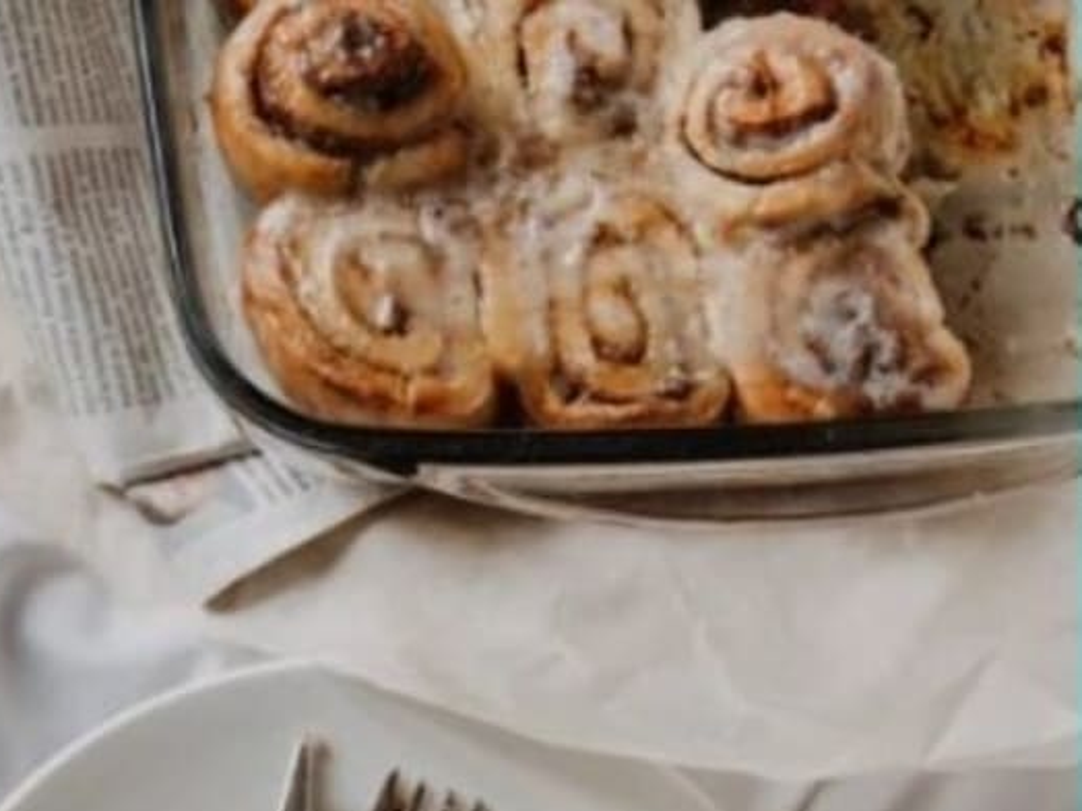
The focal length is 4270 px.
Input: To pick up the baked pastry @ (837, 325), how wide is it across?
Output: About 5.6 centimetres
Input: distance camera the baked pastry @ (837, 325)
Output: About 94.7 centimetres
